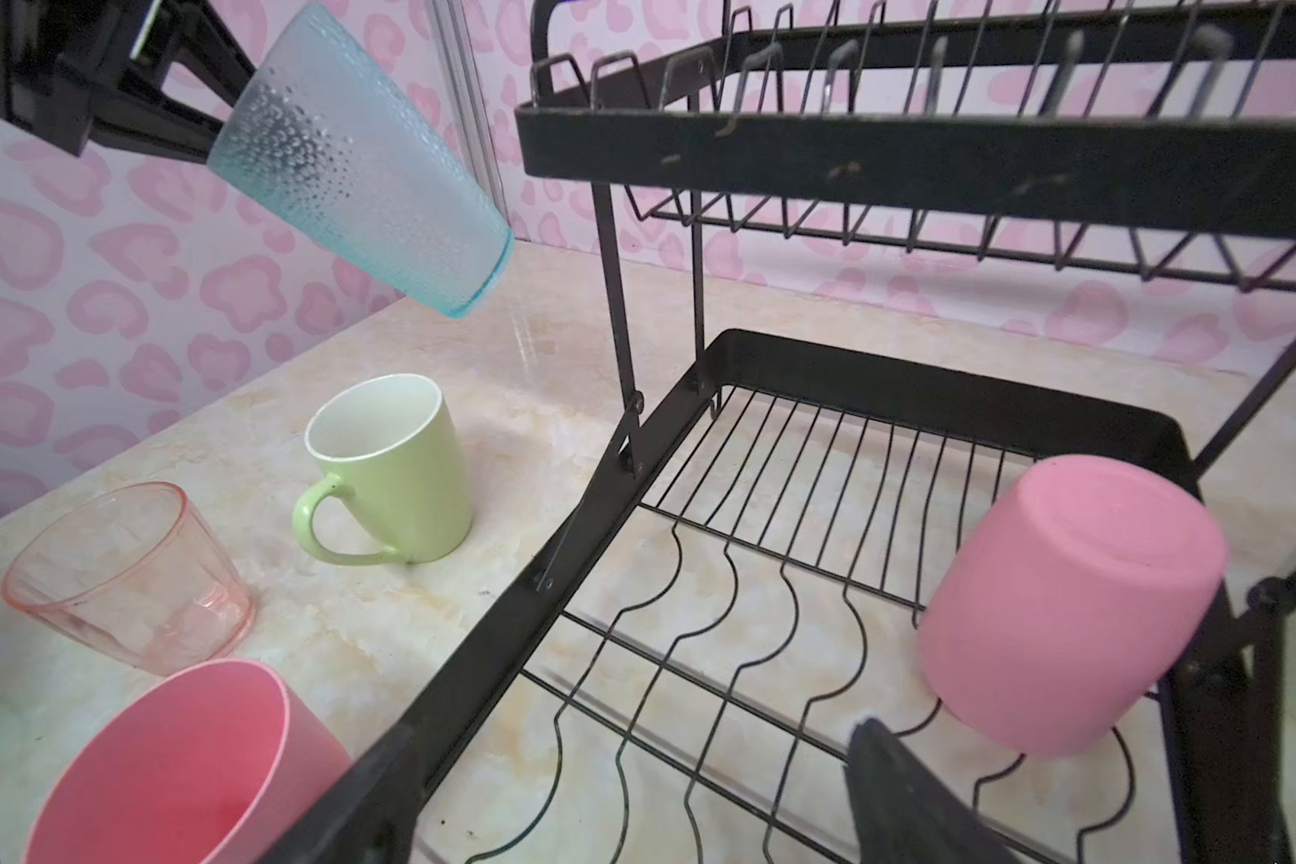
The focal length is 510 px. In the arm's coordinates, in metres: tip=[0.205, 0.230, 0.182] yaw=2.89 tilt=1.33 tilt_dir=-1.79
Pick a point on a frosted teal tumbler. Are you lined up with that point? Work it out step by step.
Frosted teal tumbler: pixel (329, 147)
Where the gripper would land if lowered straight down: below the picture
Gap right in the picture ≈ -0.111 m
Gap up in the picture ≈ 0.194 m
Picture right, in the arm's axes = (cos(yaw), sin(yaw)) = (cos(2.89), sin(2.89)) = (-0.969, 0.249)
Picture up, in the arm's axes = (-sin(yaw), cos(yaw)) = (-0.249, -0.969)
Move = gap right * picture right + gap up * picture up = -0.111 * (-0.969, 0.249) + 0.194 * (-0.249, -0.969) = (0.059, -0.216) m
Goal = tip + move = (0.205, 0.230) + (0.059, -0.216) = (0.264, 0.014) m
Distance to move = sqrt(0.059^2 + (-0.216)^2) = 0.224 m
Lined up (within 0.02 m)? 0.224 >= 0.02, so no
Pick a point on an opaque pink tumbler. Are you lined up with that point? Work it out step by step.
Opaque pink tumbler: pixel (1072, 597)
Where the gripper would land if lowered straight down: below the picture
Gap right in the picture ≈ 0.148 m
Gap up in the picture ≈ 0.066 m
Picture right, in the arm's axes = (cos(yaw), sin(yaw)) = (cos(2.89), sin(2.89)) = (-0.969, 0.249)
Picture up, in the arm's axes = (-sin(yaw), cos(yaw)) = (-0.249, -0.969)
Move = gap right * picture right + gap up * picture up = 0.148 * (-0.969, 0.249) + 0.066 * (-0.249, -0.969) = (-0.160, -0.027) m
Goal = tip + move = (0.205, 0.230) + (-0.160, -0.027) = (0.045, 0.203) m
Distance to move = sqrt((-0.160)^2 + (-0.027)^2) = 0.162 m
Lined up (within 0.02 m)? 0.162 >= 0.02, so no
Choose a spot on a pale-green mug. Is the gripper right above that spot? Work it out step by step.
Pale-green mug: pixel (395, 409)
Where the gripper would land if lowered straight down: below the picture
Gap right in the picture ≈ -0.170 m
Gap up in the picture ≈ 0.255 m
Picture right, in the arm's axes = (cos(yaw), sin(yaw)) = (cos(2.89), sin(2.89)) = (-0.969, 0.249)
Picture up, in the arm's axes = (-sin(yaw), cos(yaw)) = (-0.249, -0.969)
Move = gap right * picture right + gap up * picture up = -0.170 * (-0.969, 0.249) + 0.255 * (-0.249, -0.969) = (0.101, -0.289) m
Goal = tip + move = (0.205, 0.230) + (0.101, -0.289) = (0.306, -0.059) m
Distance to move = sqrt(0.101^2 + (-0.289)^2) = 0.306 m
Lined up (within 0.02 m)? 0.306 >= 0.02, so no
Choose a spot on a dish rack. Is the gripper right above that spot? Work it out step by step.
Dish rack: pixel (818, 463)
Where the gripper would land if lowered straight down: below the picture
Gap right in the picture ≈ 0.131 m
Gap up in the picture ≈ 0.259 m
Picture right, in the arm's axes = (cos(yaw), sin(yaw)) = (cos(2.89), sin(2.89)) = (-0.969, 0.249)
Picture up, in the arm's axes = (-sin(yaw), cos(yaw)) = (-0.249, -0.969)
Move = gap right * picture right + gap up * picture up = 0.131 * (-0.969, 0.249) + 0.259 * (-0.249, -0.969) = (-0.191, -0.218) m
Goal = tip + move = (0.205, 0.230) + (-0.191, -0.218) = (0.014, 0.012) m
Distance to move = sqrt((-0.191)^2 + (-0.218)^2) = 0.290 m
Lined up (within 0.02 m)? 0.290 >= 0.02, so no
